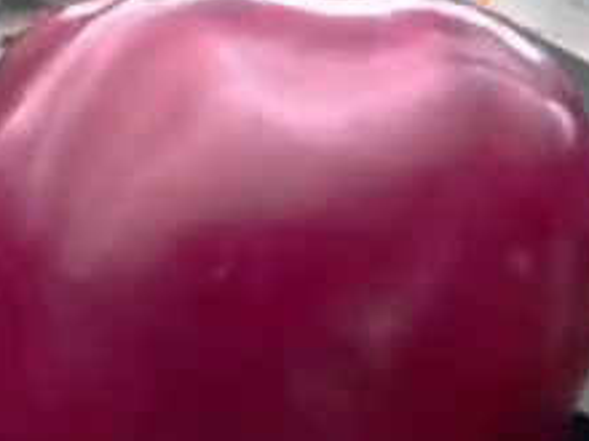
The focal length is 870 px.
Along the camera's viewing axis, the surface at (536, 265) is 69 mm out.
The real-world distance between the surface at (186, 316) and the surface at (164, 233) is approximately 6 mm.
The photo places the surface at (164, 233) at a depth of 61 mm.
